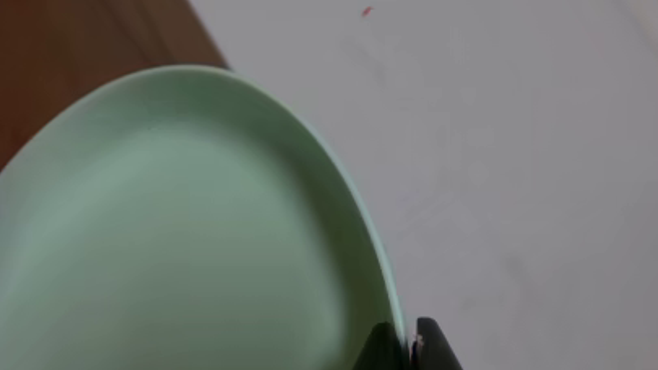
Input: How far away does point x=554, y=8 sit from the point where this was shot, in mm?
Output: 432 mm
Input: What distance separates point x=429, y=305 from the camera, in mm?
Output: 501 mm
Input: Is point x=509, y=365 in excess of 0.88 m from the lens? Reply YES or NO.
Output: NO
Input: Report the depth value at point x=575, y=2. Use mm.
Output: 424 mm
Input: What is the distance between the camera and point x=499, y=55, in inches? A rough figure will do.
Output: 18 in
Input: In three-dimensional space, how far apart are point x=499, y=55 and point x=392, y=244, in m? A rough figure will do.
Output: 0.20 m
